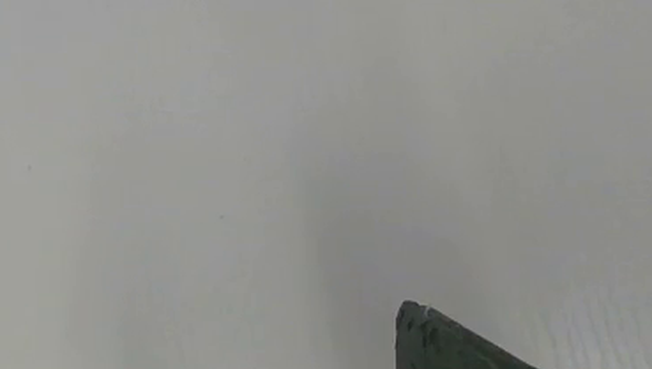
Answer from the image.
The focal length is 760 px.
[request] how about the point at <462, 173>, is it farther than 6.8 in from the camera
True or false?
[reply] True
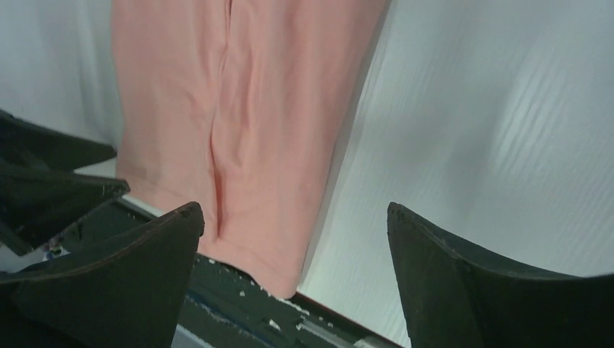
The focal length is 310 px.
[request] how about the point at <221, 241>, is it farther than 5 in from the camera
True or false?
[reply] True
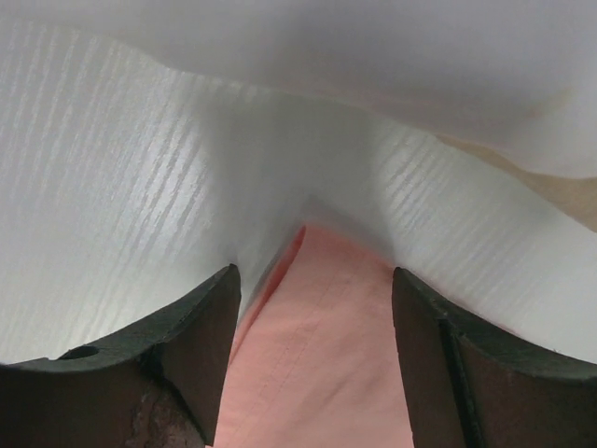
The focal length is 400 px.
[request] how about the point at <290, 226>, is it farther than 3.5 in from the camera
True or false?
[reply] True
